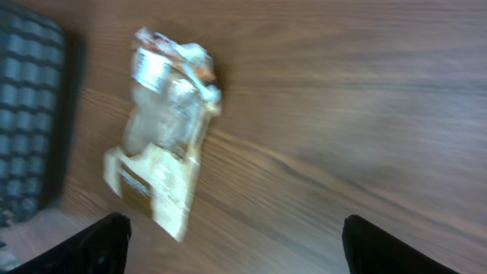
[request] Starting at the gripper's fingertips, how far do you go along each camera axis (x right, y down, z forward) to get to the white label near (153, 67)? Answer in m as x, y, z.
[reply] (-0.102, -0.114, 0.191)
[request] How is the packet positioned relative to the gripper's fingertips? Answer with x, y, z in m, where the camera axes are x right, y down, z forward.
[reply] (-0.101, -0.002, 0.189)
